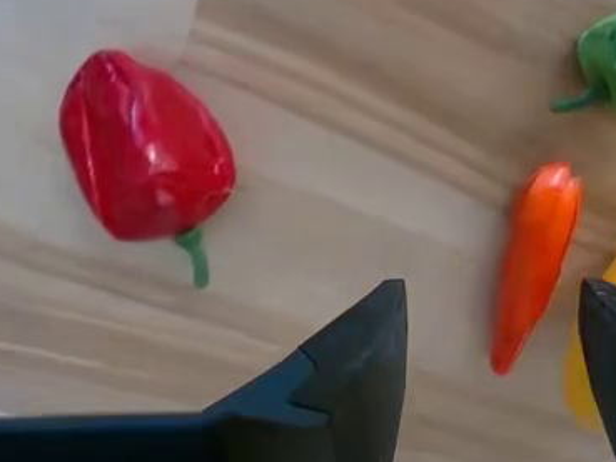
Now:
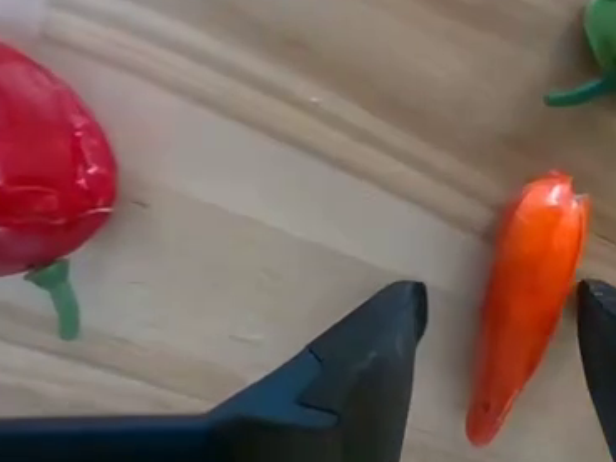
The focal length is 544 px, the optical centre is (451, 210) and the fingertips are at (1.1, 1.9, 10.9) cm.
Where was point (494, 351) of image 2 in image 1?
[511, 297]
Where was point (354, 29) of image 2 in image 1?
[410, 55]
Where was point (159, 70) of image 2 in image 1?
[265, 86]
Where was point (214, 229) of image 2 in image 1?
[300, 207]
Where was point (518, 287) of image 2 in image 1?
[529, 250]
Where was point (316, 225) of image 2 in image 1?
[375, 203]
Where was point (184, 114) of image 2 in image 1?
[281, 118]
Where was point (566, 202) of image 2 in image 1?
[566, 184]
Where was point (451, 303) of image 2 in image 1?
[476, 262]
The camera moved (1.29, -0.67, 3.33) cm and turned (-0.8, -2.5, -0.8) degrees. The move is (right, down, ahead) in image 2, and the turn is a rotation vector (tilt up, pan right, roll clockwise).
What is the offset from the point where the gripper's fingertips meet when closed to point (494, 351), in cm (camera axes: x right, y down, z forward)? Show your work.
Match in image 1: (511, 297)
Lens distortion: small
Corrected for the turn = (511, 297) rotated by (0.8, 2.5, 0.8) degrees = (534, 291)
Shift in y = 291 - 351 = -60 px
Pixels from centre = 291 - 210 = 81 px
Depth = (focal length × move down - pixels from centre × move ahead) / shift = (544 × (-0.67) - 81 × 3.33) / (-60) = (-364.48 - 269.73) / (-60) = -634.21 / (-60) = 10.6 cm
Right of the camera = (x - centre x) × depth / focal length = (494 - 451) × 10.6 / 544 = 0.8 cm
Down from the camera = (y - centre y) × depth / focal length = (351 - 210) × 10.6 / 544 = 2.7 cm
From the fingertips = (right, down, depth) - fingertips = (0.8, 2.7, 10.6) - (1.1, 1.9, 10.9) = (-0.3, 0.8, -0.3) cm
Between the fingers? yes
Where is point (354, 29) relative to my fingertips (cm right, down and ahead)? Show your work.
Match in image 1: (410, 55)
Lens distortion: small
Corrected for the turn = (410, 55) rotated by (0.8, 2.5, 0.8) degrees = (436, 47)
Shift in x = 436 - 354 = 82 px
Pixels from centre = 436 - 451 = -15 px
Depth = (focal length × move right - pixels from centre × move ahead) / shift = (544 × 1.29 - (-15) × 3.33) / 82 = (701.76 - (-49.95)) / 82 = 751.71 / 82 = 9.2 cm
Right of the camera = (x - centre x) × depth / focal length = (354 - 451) × 9.2 / 544 = -1.6 cm
Down from the camera = (y - centre y) × depth / focal length = (29 - 210) × 9.2 / 544 = -3.1 cm
From the fingertips = (right, down, depth) - fingertips = (-1.6, -3.1, 9.2) - (1.1, 1.9, 10.9) = (-2.7, -5.0, -1.7) cm
Between the fingers? no
